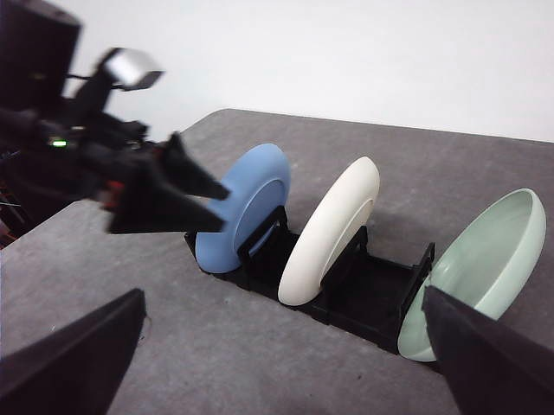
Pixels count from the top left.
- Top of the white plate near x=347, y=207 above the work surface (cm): 18.5
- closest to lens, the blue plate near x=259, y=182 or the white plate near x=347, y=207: white plate
